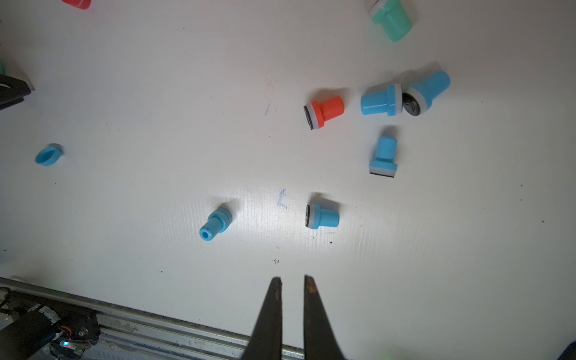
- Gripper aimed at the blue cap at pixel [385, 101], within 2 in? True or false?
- false
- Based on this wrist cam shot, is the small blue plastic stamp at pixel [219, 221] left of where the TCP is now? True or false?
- true
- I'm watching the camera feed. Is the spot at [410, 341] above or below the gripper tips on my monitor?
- below
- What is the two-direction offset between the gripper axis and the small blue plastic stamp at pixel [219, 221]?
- left 9.0 cm and down 6.7 cm
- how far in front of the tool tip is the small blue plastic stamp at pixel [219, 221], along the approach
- 13.3 cm
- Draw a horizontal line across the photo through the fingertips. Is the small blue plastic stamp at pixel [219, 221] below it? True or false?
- false
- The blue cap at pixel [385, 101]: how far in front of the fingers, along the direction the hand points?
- 12.9 cm
